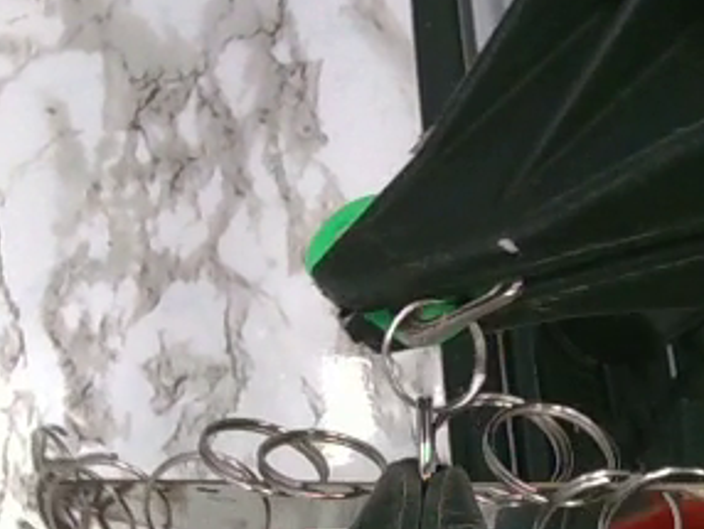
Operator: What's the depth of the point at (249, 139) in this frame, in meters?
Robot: 0.474 meters, roughly.
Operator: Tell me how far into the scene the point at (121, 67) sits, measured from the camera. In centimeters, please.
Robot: Approximately 47.4 centimeters.
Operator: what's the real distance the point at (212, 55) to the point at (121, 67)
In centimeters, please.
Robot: Straight line: 4.3 centimeters.
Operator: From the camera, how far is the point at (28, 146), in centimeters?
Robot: Roughly 44.7 centimeters from the viewpoint.
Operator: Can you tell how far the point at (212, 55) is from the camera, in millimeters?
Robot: I'd estimate 488 millimeters.
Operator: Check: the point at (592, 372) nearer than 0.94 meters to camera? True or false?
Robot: True.
